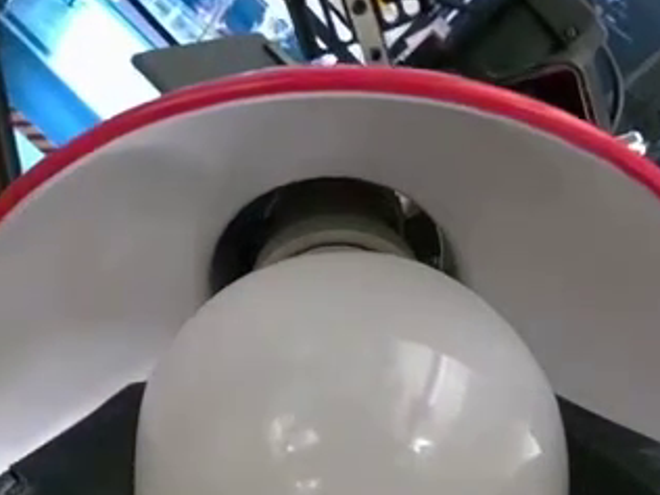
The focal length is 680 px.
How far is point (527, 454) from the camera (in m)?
0.077
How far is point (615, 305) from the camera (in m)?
0.122
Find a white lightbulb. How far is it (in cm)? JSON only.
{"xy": [356, 464], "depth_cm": 7.5}
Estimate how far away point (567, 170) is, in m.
0.105
